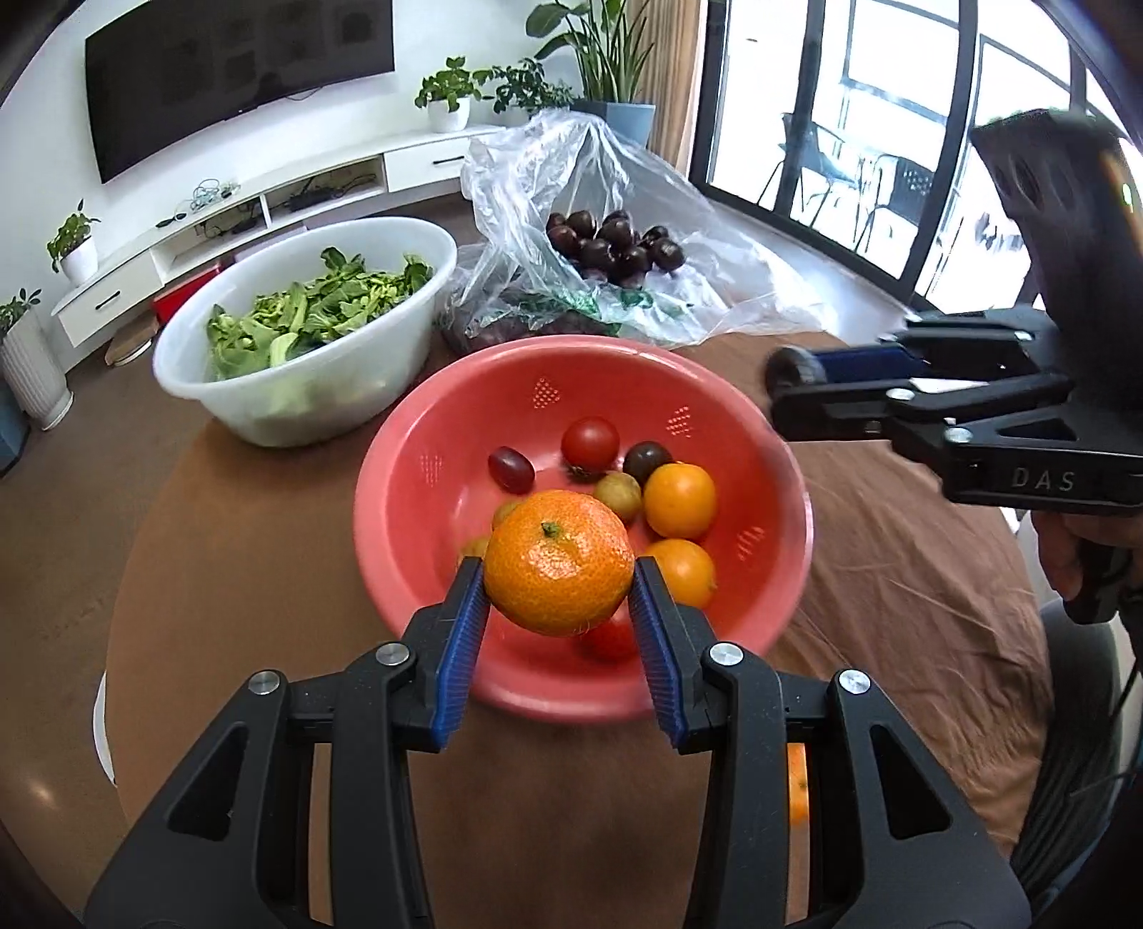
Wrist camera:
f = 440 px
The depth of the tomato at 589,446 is 9.2 in.
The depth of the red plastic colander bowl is 8.0 in.
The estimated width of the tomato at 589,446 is 1.2 in.
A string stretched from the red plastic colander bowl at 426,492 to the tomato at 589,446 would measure 3.5 in.
